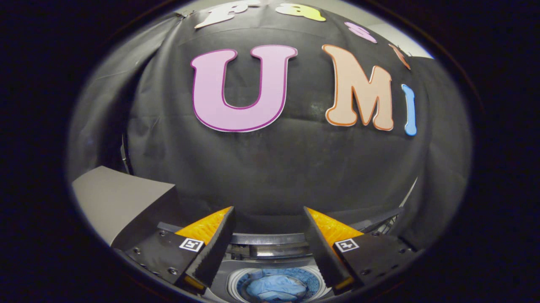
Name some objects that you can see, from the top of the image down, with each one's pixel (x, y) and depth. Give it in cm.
1. yellow letter: [350, 78]; 27.4 cm
2. purple letter U: [211, 107]; 32.8 cm

